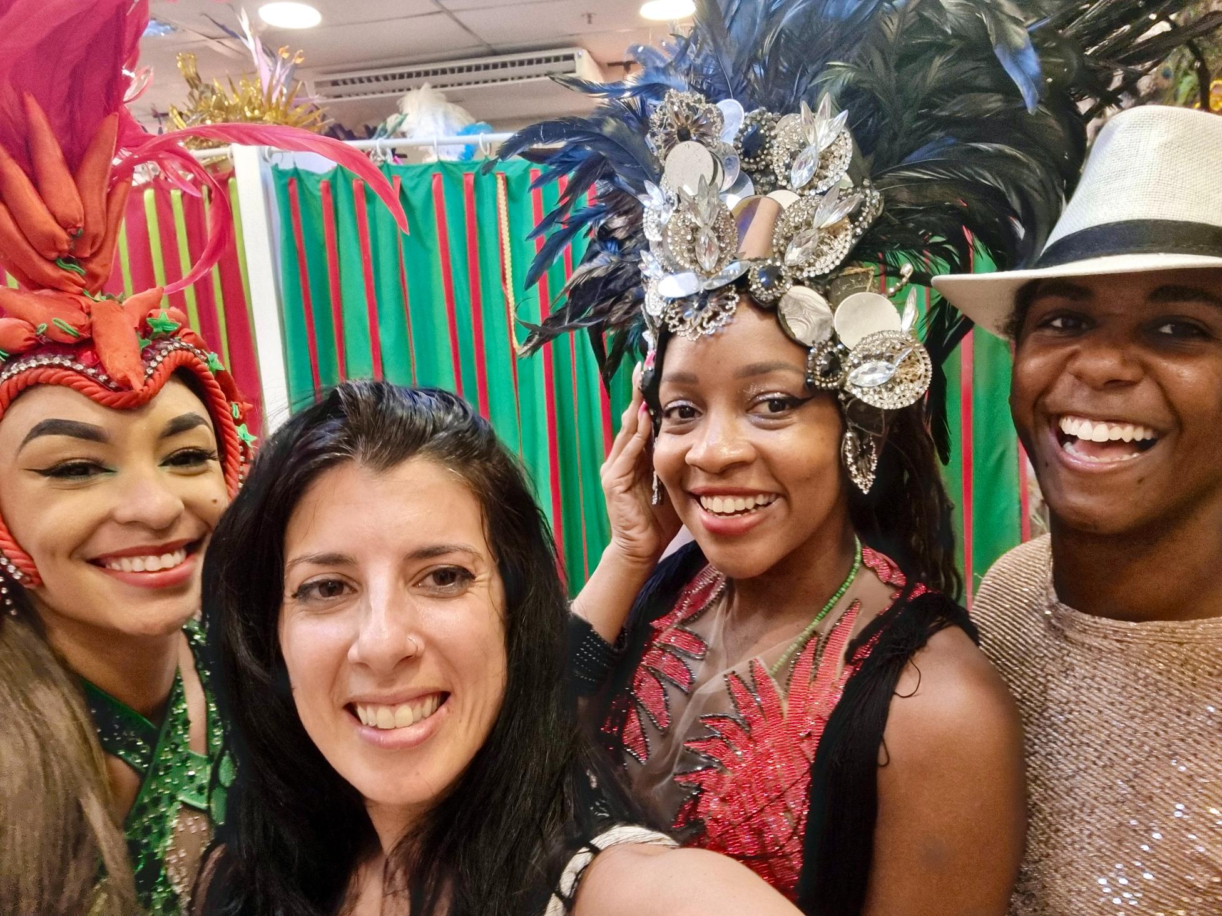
- Can you tell if the dangling silver earring near 861,440 is more than 50 cm away from the camera? Yes or no?
- yes
- What distance is the crystal gemstone on headdress near 888,370 from the camera at? I need it in centimetres. Roughly is fine.
- about 88 cm
- Need depth of the green bead necklace near 820,614 from the camera. I need it in centimetres. Roughly is fine.
- about 94 cm
- camera to the spot at pixel 75,102 distance pls
I need it in centimetres. Roughly is fine.
- about 97 cm
